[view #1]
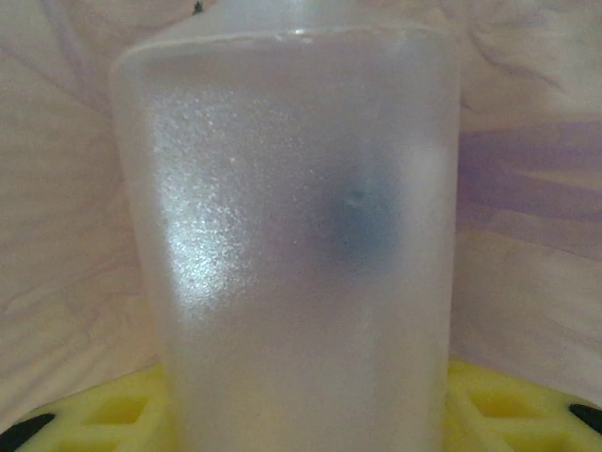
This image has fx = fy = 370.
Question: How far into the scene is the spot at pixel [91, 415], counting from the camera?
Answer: 6.8 cm

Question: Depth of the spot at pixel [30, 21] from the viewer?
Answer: 19.5 cm

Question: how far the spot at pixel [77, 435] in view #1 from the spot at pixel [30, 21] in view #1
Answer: 22.4 cm

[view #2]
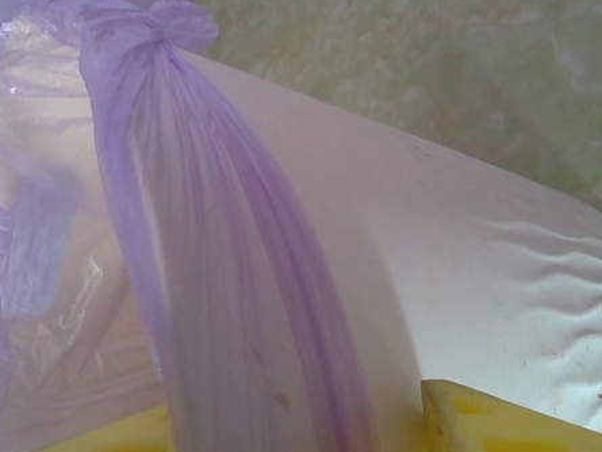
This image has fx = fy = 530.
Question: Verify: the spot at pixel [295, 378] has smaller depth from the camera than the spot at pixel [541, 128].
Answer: yes

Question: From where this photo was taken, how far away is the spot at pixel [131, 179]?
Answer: 8.7 cm

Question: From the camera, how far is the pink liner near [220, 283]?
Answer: 8.3 cm

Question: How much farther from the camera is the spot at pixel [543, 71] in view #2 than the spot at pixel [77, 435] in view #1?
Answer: 27.1 cm

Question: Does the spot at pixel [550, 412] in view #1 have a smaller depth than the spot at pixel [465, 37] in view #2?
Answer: yes

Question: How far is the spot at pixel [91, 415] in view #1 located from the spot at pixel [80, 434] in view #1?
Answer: 0.6 cm

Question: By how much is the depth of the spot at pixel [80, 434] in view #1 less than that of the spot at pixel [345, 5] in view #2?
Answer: 41.6 cm

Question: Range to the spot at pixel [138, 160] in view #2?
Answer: 8.9 cm

